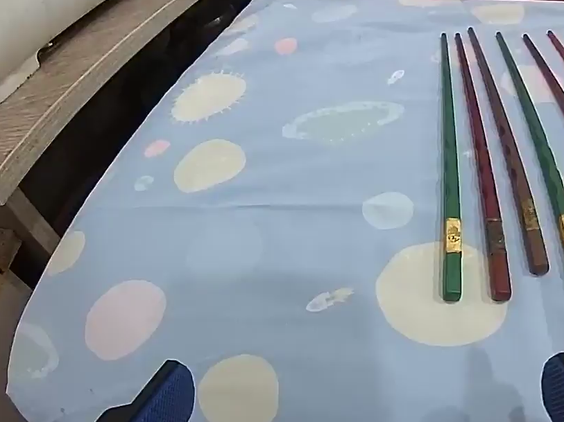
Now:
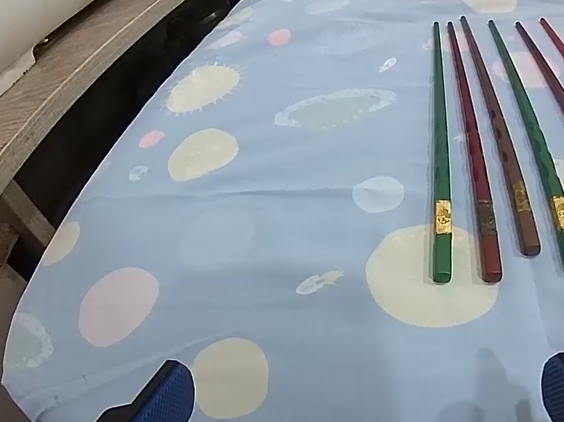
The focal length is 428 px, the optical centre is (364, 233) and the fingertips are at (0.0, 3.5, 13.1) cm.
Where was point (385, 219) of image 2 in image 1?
[394, 235]
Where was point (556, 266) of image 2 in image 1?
[563, 285]
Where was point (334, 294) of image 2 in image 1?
[343, 311]
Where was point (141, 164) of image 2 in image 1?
[147, 174]
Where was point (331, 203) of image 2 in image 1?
[340, 218]
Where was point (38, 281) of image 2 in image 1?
[43, 291]
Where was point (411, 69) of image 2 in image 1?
[419, 82]
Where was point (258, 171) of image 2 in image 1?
[266, 184]
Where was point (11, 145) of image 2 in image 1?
[16, 153]
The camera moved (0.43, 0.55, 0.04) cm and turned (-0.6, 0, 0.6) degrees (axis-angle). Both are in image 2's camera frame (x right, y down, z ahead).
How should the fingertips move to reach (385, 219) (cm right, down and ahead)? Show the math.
In image 1: (394, 235)
Lens distortion: too large to triangulate
Depth ≈ 19.5 cm
Right of the camera = (x - centre x) × depth / focal length = (385 - 364) × 19.5 / 428 = 1.0 cm
Down from the camera = (y - centre y) × depth / focal length = (219 - 233) × 19.5 / 428 = -0.6 cm
Offset = (right, down, depth) - fingertips = (1.0, -0.6, 19.5) - (0.0, 3.5, 13.1) = (1.0, -4.1, 6.4) cm
Between the fingers? no
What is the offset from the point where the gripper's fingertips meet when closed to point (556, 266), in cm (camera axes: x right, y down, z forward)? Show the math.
In image 1: (563, 285)
Lens distortion: too large to triangulate
Depth ≈ 16.5 cm
Right of the camera ≈ 8.0 cm
Down from the camera ≈ 1.4 cm
Offset = (right, down, depth) - fingertips = (8.0, 1.4, 16.5) - (0.0, 3.5, 13.1) = (8.0, -2.1, 3.4) cm
Between the fingers? no
